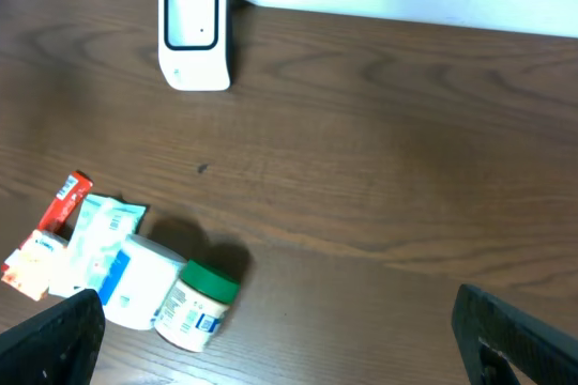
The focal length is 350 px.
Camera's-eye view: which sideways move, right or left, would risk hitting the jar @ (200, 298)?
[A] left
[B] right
A
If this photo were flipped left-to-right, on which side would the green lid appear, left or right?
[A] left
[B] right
B
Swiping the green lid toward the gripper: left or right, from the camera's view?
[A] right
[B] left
A
